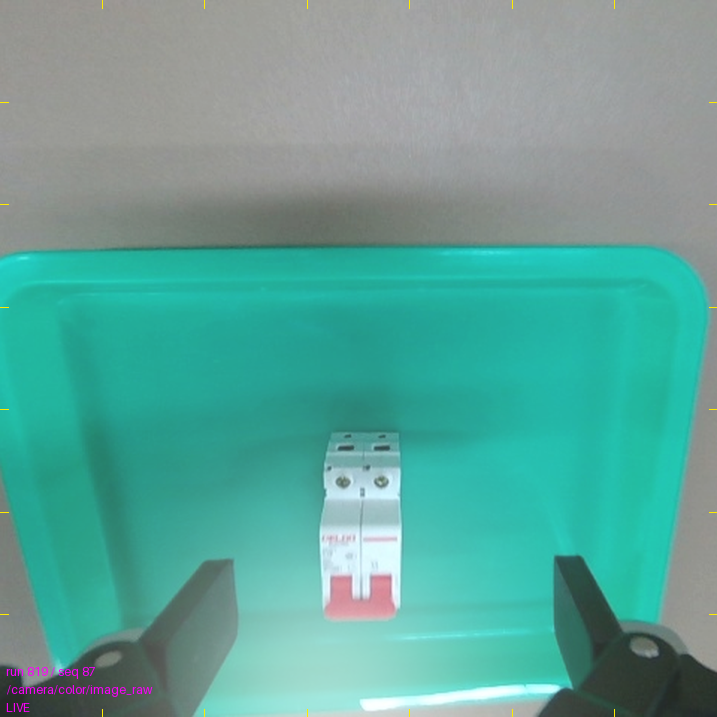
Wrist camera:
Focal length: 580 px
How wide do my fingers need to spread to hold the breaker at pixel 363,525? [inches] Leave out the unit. 1.4
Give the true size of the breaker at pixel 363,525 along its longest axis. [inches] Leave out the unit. 3.5
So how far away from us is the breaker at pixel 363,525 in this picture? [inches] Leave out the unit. 9.9
